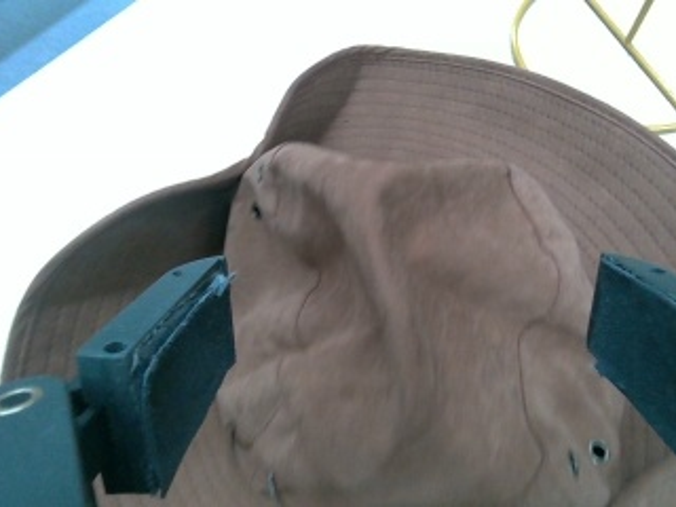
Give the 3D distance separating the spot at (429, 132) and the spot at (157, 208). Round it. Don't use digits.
sixteen centimetres
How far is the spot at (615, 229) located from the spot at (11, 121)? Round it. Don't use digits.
forty-two centimetres
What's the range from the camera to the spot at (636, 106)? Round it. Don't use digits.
twenty-nine centimetres
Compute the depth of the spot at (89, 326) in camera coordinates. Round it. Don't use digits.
twenty-three centimetres
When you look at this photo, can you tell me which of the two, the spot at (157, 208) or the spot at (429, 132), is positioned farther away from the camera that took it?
the spot at (429, 132)
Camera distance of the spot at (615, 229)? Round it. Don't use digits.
twenty-four centimetres
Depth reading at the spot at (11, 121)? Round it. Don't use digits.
thirty-six centimetres
